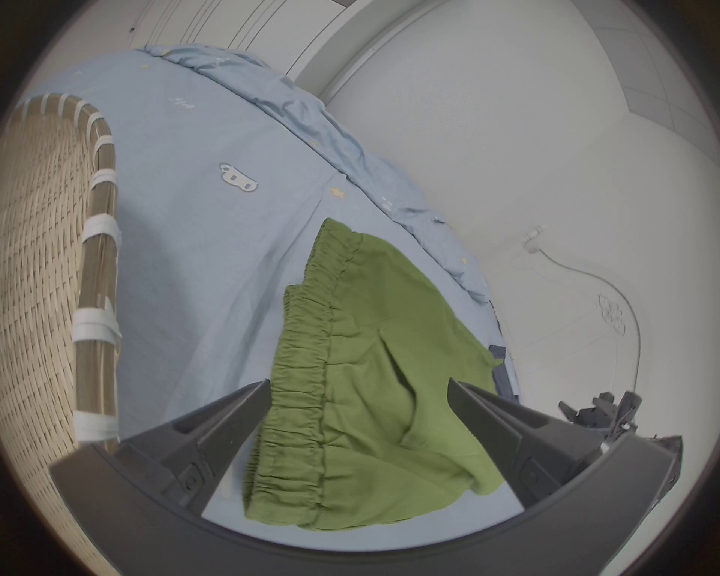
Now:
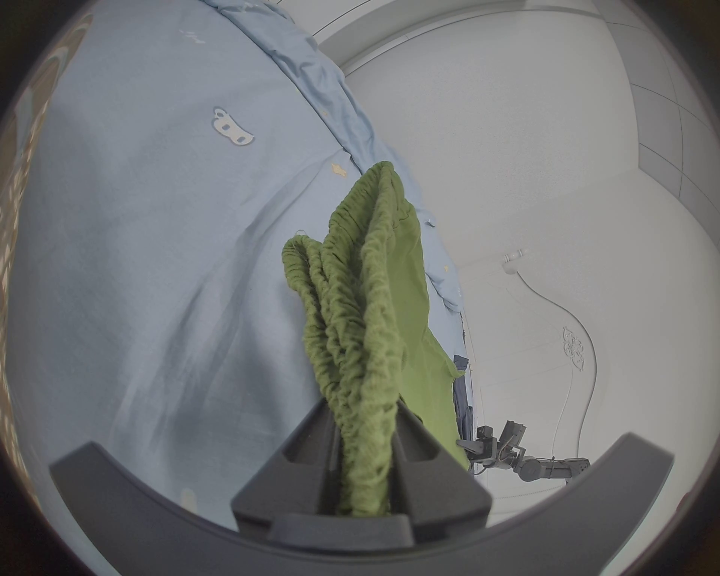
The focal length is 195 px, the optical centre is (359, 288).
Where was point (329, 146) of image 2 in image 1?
[324, 172]
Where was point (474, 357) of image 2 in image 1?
[513, 344]
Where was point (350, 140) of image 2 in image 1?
[342, 162]
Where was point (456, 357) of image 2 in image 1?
[491, 346]
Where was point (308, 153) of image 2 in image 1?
[306, 184]
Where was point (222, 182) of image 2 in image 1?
[240, 223]
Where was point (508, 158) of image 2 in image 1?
[503, 137]
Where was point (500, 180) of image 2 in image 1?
[501, 162]
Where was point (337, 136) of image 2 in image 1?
[330, 162]
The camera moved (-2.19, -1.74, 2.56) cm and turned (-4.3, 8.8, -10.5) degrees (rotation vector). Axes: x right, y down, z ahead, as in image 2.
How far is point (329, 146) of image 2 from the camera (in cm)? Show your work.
In image 1: (324, 172)
Lens distortion: too large to triangulate
Depth: about 29.2 cm
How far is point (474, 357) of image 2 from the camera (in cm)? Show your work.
In image 1: (513, 344)
Lens distortion: too large to triangulate
Depth: about 90.8 cm
